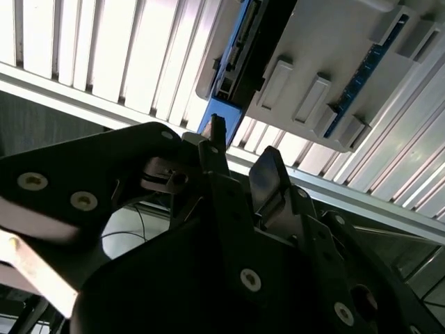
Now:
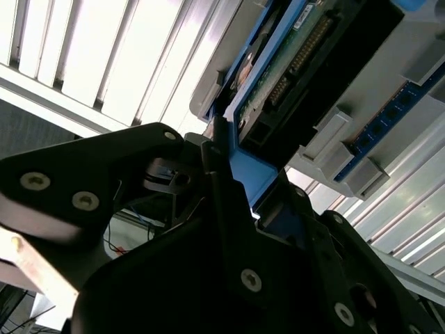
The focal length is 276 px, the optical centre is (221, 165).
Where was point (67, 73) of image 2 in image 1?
[95, 78]
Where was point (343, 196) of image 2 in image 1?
[337, 152]
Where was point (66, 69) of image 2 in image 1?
[93, 76]
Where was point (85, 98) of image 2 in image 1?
[111, 96]
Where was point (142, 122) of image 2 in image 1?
[157, 111]
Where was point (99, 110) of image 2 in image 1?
[123, 105]
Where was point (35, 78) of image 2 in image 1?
[71, 86]
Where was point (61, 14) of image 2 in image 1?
[85, 32]
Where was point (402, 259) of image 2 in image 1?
[403, 205]
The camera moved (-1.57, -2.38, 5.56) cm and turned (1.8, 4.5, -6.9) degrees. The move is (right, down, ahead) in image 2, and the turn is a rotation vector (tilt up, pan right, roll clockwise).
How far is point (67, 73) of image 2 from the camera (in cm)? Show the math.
In image 1: (95, 78)
Lens distortion: small
Corrected for the turn = (95, 78) rotated by (-1.8, -4.5, 6.9) degrees = (81, 68)
Disparity in x = 81 - 67 = 14 px
Pixels from centre = 81 - 221 = -140 px
Depth = (focal length * move right - pixels from centre * move ahead) / disparity = (276 * (-1.57) - (-140) * 5.56) / 14 = (-433.32 - (-778.4)) / 14 = 345.08 / 14 = 24.6 cm
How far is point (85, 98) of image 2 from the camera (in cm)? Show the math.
In image 1: (111, 96)
Lens distortion: small
Corrected for the turn = (111, 96) rotated by (-1.8, -4.5, 6.9) degrees = (95, 89)
Disparity in x = 95 - 85 = 10 px
Pixels from centre = 95 - 221 = -126 px
Depth = (focal length * move right - pixels from centre * move ahead) / disparity = (276 * (-1.57) - (-126) * 5.56) / 10 = (-433.32 - (-700.56)) / 10 = 267.24 / 10 = 26.7 cm
